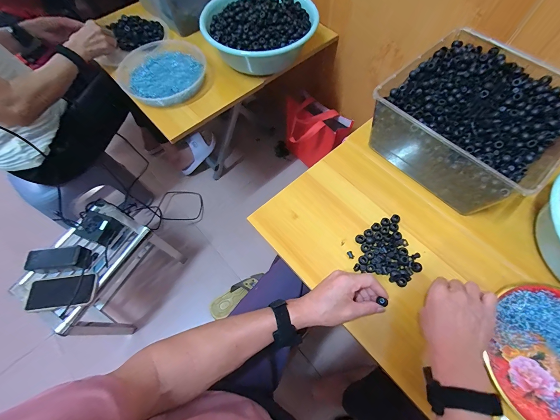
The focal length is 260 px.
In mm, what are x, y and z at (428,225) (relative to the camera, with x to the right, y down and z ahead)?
(293, 30, 507)

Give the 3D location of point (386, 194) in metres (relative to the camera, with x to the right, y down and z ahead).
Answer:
(0.220, -0.032, 0.535)

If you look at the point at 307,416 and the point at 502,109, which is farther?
the point at 307,416

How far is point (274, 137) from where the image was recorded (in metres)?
1.181

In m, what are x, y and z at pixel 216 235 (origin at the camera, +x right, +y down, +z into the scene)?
(-0.255, 0.103, 1.035)

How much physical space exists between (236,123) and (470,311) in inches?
35.84

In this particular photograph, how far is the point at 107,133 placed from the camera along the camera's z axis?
77.9 cm

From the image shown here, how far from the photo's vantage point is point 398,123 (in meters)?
0.479

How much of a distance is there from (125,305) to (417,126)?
104.8 centimetres

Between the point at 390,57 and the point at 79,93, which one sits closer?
the point at 390,57

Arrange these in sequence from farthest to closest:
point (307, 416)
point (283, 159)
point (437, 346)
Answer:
point (283, 159) > point (307, 416) > point (437, 346)

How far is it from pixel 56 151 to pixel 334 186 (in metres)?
0.737

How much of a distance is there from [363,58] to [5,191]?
1.665m

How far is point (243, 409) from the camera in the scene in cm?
36.9

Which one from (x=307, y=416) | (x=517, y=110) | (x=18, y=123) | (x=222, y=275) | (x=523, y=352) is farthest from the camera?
(x=222, y=275)

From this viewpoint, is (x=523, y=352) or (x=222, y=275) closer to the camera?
(x=523, y=352)

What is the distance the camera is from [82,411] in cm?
24.6

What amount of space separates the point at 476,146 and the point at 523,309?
298 mm

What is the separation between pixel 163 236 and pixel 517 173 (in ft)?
3.506

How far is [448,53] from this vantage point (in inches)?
20.09

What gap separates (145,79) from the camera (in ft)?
2.217

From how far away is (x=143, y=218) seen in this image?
1.074 meters

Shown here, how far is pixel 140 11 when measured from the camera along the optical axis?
0.778 metres
